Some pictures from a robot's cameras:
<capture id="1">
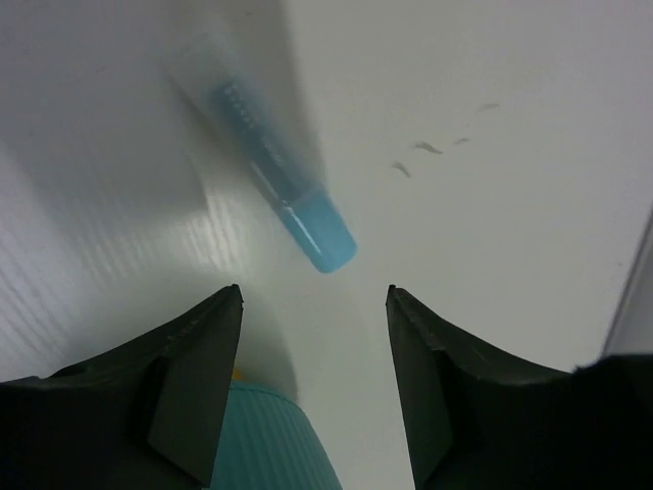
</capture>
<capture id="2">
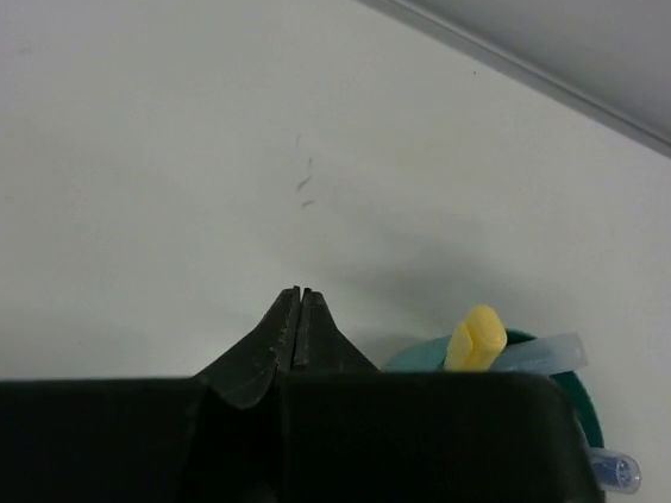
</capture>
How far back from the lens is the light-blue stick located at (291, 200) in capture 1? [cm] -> 17.5 cm.
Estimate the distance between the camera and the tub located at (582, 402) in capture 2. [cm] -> 31.9 cm.
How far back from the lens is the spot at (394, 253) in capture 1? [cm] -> 23.6 cm.
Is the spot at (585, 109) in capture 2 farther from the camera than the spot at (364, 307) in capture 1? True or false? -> True.
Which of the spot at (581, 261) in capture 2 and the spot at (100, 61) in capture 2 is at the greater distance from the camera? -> The spot at (581, 261) in capture 2.
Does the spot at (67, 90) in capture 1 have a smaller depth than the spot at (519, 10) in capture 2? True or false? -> True.
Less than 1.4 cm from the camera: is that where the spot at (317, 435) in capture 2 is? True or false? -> False.
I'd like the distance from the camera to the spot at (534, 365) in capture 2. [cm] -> 30.2 cm.
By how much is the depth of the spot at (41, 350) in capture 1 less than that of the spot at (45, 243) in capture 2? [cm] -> 11.7 cm.
